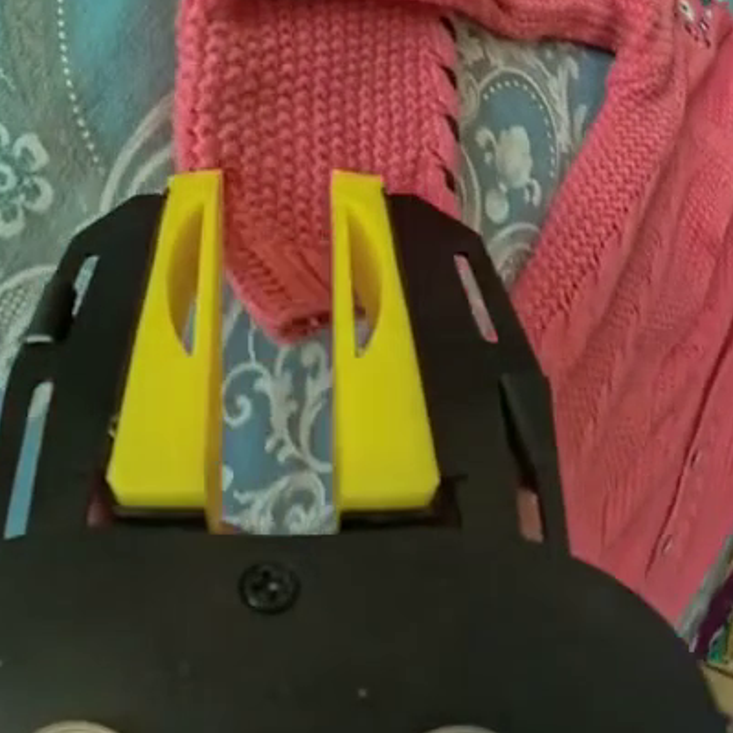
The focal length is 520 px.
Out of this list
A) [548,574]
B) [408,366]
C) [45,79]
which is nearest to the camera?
[548,574]

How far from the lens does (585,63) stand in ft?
0.920

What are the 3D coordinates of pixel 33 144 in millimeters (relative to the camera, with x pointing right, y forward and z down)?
(-105, 130, -65)

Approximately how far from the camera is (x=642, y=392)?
370 mm

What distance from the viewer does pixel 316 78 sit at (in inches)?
6.60

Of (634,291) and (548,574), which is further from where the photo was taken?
(634,291)

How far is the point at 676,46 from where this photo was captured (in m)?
0.310

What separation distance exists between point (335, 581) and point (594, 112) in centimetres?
33.4

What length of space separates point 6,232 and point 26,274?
0.050 ft

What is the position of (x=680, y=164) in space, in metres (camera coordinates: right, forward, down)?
(0.256, 0.354, -0.138)

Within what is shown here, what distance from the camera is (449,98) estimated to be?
202 millimetres

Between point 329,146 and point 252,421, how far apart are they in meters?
0.110

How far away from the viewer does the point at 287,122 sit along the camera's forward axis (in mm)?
165

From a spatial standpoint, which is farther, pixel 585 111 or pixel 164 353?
pixel 585 111

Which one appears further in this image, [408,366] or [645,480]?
[645,480]

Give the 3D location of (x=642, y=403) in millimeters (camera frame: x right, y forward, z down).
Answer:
(206, 372, 38)

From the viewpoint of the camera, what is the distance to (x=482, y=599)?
0.060 m

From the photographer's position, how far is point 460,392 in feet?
0.273

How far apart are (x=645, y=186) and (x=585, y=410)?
0.139m

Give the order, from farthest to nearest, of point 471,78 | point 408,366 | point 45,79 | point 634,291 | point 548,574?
point 634,291 → point 471,78 → point 45,79 → point 408,366 → point 548,574

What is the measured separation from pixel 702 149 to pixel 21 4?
490 mm

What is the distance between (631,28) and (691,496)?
458 mm

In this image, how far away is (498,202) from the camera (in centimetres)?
25.7
